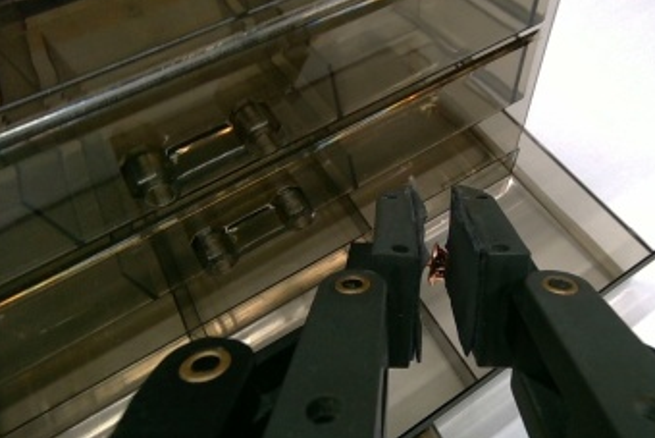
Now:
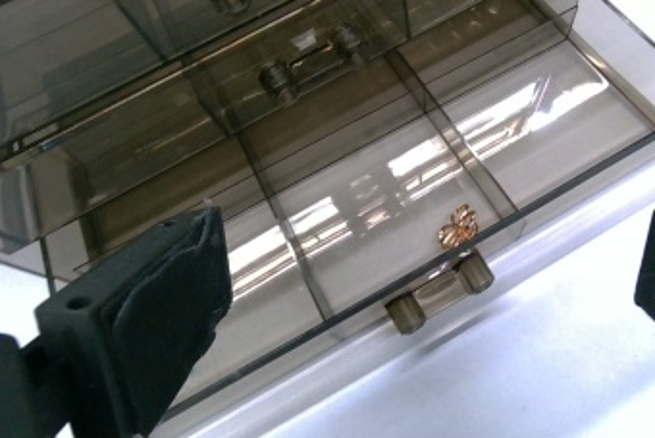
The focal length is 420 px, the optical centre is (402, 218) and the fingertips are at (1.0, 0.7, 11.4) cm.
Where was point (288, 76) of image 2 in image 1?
[224, 245]
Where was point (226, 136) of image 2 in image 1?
[153, 299]
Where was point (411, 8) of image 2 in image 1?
[357, 165]
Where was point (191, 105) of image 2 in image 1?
[114, 277]
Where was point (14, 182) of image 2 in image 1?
out of view
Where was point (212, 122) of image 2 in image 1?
[138, 289]
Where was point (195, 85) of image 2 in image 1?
[118, 260]
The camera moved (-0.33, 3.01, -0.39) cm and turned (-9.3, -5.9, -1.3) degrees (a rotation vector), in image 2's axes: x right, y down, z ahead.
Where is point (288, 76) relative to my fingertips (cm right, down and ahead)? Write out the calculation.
Same point in image 1: (224, 245)
Lens distortion: small
Corrected for the turn = (224, 245) rotated by (9.3, 5.9, 1.3) degrees = (273, 173)
Shift in y = 173 − 76 = 97 px
Pixels from centre = 173 − 218 = -45 px
Depth = (focal length × move down − pixels from centre × move ahead) ÷ shift = (420 × 3.01 − (-45) × (-0.39)) ÷ 97 = (1264.2 − 17.55) ÷ 97 = 1246.65 ÷ 97 = 12.9 cm
Right of the camera = (x − centre x) × depth ÷ focal length = (288 − 402) × 12.9 ÷ 420 = -3.5 cm
Down from the camera = (y − centre y) × depth ÷ focal length = (76 − 218) × 12.9 ÷ 420 = -4.4 cm
From the fingertips = (right, down, depth) − fingertips = (-3.5, -4.4, 12.9) − (1.0, 0.7, 11.4) = (-4.5, -5.1, 1.5) cm
Between the fingers? no
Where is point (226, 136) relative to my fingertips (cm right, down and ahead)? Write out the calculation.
Same point in image 1: (153, 299)
Lens distortion: small
Corrected for the turn = (153, 299) rotated by (9.3, 5.9, 1.3) degrees = (211, 223)
Shift in y = 223 − 136 = 87 px
Pixels from centre = 223 − 218 = 5 px
Depth = (focal length × move down − pixels from centre × move ahead) ÷ shift = (420 × 3.01 − 5 × (-0.39)) ÷ 87 = (1264.2 − (-1.95)) ÷ 87 = 1266.15 ÷ 87 = 14.6 cm
Right of the camera = (x − centre x) × depth ÷ focal length = (226 − 402) × 14.6 ÷ 420 = -6.1 cm
Down from the camera = (y − centre y) × depth ÷ focal length = (136 − 218) × 14.6 ÷ 420 = -2.9 cm
From the fingertips = (right, down, depth) − fingertips = (-6.1, -2.9, 14.6) − (1.0, 0.7, 11.4) = (-7.1, -3.6, 3.2) cm
Between the fingers? no
